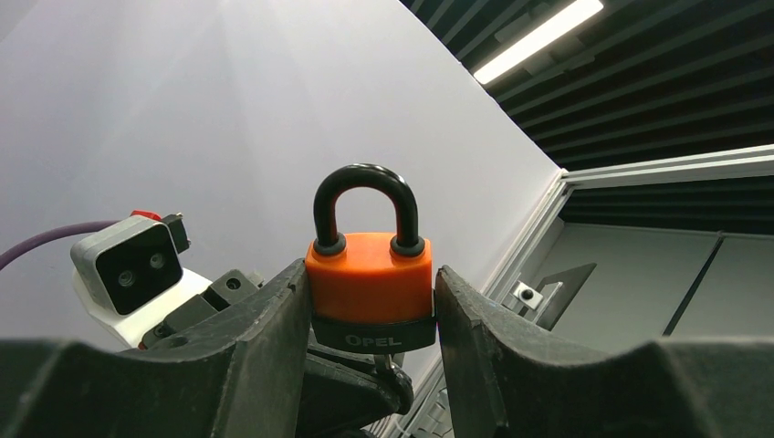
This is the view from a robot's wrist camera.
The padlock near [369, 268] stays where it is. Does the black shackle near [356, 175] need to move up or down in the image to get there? down
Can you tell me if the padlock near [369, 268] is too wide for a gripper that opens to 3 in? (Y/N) N
